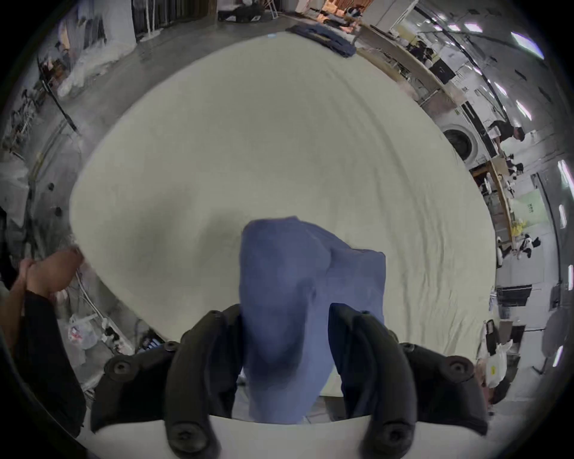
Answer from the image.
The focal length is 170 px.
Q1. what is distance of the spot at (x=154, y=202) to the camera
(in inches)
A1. 6.9 inches

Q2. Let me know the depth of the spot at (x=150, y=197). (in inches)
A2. 6.8 inches

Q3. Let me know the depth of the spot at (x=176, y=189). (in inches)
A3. 7.3 inches

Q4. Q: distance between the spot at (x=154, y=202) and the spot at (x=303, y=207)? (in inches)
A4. 7.9 inches

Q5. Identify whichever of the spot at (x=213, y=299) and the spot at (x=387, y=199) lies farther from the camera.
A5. The spot at (x=387, y=199)

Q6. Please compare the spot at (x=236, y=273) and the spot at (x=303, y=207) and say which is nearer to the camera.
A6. The spot at (x=236, y=273)

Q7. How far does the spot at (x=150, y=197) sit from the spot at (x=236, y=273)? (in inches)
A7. 6.0 inches

